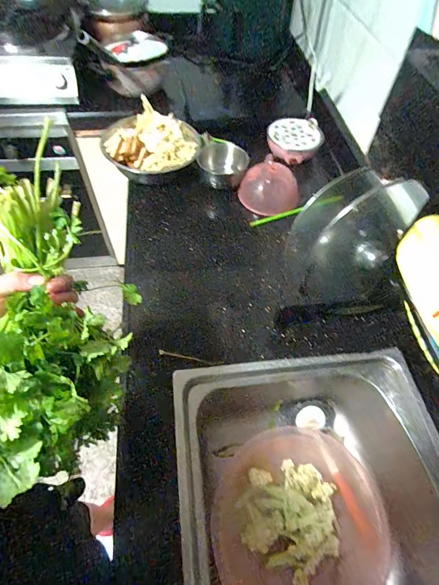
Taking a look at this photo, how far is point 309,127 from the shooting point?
952 millimetres

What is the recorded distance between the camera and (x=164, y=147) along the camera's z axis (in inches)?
34.23

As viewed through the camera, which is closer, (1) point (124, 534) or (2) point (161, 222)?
(1) point (124, 534)

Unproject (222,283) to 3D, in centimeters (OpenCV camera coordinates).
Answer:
(0.7, -1.8, 70.0)

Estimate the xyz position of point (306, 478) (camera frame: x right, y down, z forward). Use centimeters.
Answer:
(16.8, 36.2, 66.1)

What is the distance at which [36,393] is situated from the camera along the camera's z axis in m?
0.30

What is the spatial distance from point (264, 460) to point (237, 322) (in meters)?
0.27

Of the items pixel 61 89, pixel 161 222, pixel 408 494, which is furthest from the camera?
pixel 61 89

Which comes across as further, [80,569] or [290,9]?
[290,9]

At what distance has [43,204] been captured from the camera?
369 millimetres

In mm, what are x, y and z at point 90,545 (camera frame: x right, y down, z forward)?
(-188, 371, 497)

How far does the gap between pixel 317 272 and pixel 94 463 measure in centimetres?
106.3

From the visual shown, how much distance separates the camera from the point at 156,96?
1211 mm

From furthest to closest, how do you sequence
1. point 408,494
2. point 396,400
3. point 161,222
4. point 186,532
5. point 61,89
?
point 61,89
point 161,222
point 408,494
point 396,400
point 186,532

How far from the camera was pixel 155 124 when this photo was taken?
36.57 inches

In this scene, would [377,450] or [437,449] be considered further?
[377,450]

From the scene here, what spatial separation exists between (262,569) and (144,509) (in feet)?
0.83

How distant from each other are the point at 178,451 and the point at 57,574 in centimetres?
22.1

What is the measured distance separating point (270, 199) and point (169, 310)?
359mm

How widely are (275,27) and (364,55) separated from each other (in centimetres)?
46.9

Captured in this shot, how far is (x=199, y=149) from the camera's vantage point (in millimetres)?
886

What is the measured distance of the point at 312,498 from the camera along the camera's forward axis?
0.66m

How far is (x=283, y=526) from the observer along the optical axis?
0.62 m
